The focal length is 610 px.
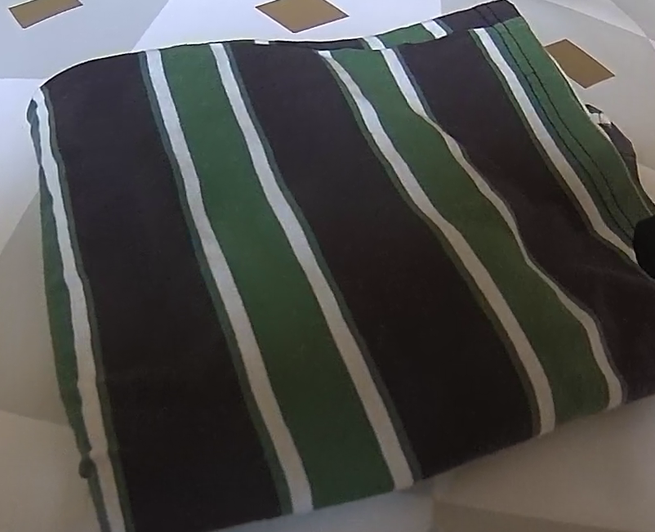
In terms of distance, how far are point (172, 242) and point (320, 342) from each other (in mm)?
61

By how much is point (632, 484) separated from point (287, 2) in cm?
32.6

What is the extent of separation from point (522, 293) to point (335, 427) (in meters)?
0.08

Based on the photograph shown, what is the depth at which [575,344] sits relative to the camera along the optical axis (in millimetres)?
184

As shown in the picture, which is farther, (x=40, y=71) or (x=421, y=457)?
(x=40, y=71)

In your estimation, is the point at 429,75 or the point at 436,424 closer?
the point at 436,424

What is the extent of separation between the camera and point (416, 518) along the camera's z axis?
16.8 centimetres

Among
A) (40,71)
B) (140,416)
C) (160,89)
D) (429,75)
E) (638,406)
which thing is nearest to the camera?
(140,416)

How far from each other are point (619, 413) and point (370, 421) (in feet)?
0.32

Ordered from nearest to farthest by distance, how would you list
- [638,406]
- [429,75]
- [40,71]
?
[638,406]
[429,75]
[40,71]

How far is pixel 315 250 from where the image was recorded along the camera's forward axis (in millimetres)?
202

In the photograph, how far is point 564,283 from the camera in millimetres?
205

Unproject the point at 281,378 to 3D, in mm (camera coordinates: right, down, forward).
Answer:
(-13, 32, 173)

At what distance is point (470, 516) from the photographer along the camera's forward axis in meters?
0.17

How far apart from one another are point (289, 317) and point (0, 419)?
0.333 feet

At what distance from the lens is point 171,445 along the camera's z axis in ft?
0.51

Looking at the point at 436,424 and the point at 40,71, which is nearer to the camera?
the point at 436,424

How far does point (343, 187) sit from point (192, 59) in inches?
3.28

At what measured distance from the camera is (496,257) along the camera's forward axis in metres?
0.21

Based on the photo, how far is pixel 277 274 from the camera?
195 mm

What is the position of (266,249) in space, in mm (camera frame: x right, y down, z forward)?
(-20, -5, 201)

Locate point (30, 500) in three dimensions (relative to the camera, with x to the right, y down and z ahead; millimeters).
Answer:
(-90, 70, 160)

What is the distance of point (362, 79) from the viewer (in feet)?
0.84
